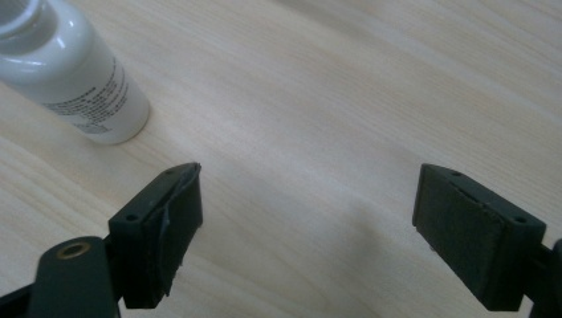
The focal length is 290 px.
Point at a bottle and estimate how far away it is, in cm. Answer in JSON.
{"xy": [73, 73], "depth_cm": 8.3}
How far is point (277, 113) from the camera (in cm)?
13.4
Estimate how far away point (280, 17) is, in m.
0.151
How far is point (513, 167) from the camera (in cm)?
13.1
